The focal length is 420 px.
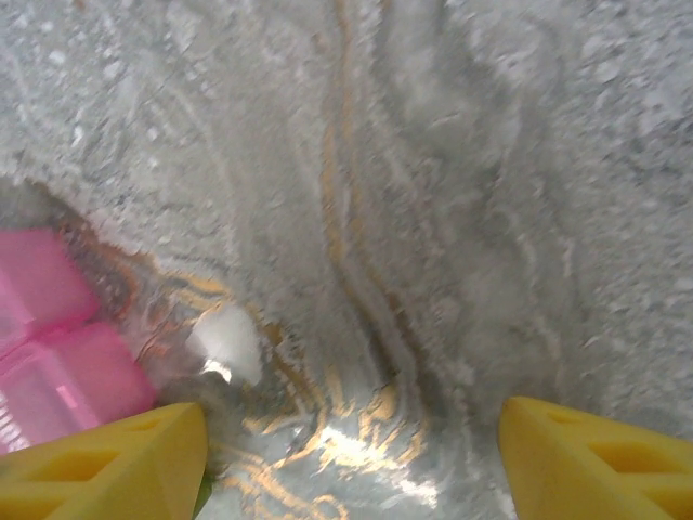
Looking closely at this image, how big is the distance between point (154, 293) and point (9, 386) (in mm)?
35

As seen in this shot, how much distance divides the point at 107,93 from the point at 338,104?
58 millimetres

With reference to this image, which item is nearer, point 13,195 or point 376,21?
point 376,21

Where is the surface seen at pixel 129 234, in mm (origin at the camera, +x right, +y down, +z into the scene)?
(-56, -7, 108)

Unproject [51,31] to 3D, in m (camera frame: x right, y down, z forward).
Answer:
(-0.074, -0.057, 0.104)

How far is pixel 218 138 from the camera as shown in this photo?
100 millimetres

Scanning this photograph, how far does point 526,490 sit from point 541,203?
5.8 centimetres

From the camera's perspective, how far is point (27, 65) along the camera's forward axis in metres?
0.106

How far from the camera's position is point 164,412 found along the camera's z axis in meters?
0.084

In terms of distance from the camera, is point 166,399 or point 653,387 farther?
point 166,399

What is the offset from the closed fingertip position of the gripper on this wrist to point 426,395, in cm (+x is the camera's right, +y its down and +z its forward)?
(1.7, -0.4, 0.6)

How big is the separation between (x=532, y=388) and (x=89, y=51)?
132 mm

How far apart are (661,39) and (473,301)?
6.2 centimetres

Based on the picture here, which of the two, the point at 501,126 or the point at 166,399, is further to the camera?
the point at 166,399

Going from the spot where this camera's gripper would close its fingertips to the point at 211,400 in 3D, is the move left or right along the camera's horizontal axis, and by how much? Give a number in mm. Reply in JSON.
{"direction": "left", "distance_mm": 37}

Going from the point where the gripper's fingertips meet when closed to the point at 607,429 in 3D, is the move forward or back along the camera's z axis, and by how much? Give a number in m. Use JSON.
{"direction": "back", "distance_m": 0.020}

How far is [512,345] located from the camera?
0.094 metres

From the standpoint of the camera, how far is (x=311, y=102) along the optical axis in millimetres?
95

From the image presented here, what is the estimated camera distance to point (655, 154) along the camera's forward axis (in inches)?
3.29

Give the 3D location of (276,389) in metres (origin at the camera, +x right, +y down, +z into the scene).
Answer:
(-0.018, 0.032, 0.106)

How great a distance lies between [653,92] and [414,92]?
47mm

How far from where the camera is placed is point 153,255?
107 mm

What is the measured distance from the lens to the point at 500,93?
87mm

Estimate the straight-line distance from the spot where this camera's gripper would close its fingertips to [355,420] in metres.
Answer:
0.011

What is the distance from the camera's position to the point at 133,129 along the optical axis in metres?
0.104
